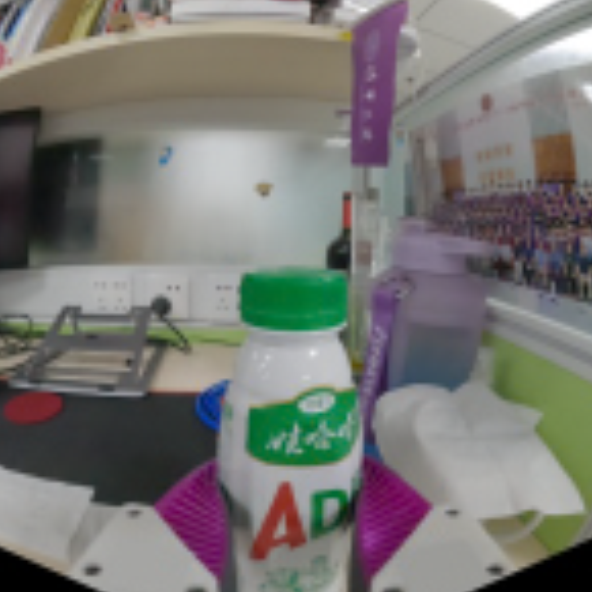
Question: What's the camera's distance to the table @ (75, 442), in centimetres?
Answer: ~30.1 cm.

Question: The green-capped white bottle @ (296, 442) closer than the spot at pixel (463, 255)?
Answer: Yes.

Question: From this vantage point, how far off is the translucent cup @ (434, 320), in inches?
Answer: ~10.5 in.

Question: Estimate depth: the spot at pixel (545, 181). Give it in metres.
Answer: ~0.214 m.

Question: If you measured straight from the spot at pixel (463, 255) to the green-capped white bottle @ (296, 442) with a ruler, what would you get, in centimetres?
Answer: ~23.3 cm.

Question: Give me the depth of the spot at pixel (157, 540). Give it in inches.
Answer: ~2.9 in.

